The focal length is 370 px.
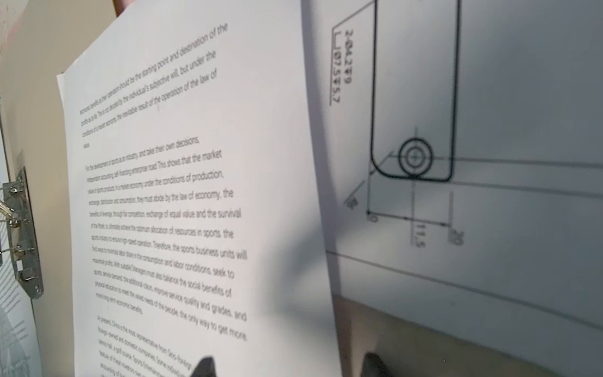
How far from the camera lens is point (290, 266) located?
0.374 feet

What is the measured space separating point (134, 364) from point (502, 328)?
174 mm

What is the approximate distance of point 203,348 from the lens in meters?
0.146

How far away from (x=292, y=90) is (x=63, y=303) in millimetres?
249

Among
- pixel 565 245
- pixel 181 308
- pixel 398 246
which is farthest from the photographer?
pixel 181 308

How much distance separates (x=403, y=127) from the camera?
0.088 meters

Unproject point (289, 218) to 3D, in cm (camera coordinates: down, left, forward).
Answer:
(0.8, 0.4, 11.2)

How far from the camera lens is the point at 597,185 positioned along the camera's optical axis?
67 mm

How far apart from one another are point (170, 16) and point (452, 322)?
0.140 metres

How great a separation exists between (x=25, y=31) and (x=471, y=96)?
348 millimetres

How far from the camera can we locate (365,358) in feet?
0.310

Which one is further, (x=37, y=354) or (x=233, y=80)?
(x=37, y=354)

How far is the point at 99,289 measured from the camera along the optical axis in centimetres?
21.0

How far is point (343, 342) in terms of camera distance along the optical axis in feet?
0.344

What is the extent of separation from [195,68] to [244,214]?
0.183ft

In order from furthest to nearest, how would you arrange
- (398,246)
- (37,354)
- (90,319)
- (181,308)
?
(37,354), (90,319), (181,308), (398,246)

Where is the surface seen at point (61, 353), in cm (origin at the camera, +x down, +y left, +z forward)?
(11.3, 17.9, 27.0)

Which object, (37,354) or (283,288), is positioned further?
(37,354)

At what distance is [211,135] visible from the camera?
13.2 cm

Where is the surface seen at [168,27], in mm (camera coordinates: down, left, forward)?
(-62, 55, 144)

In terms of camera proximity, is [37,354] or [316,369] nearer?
[316,369]

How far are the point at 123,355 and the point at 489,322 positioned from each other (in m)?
0.185

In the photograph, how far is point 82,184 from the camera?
217 mm
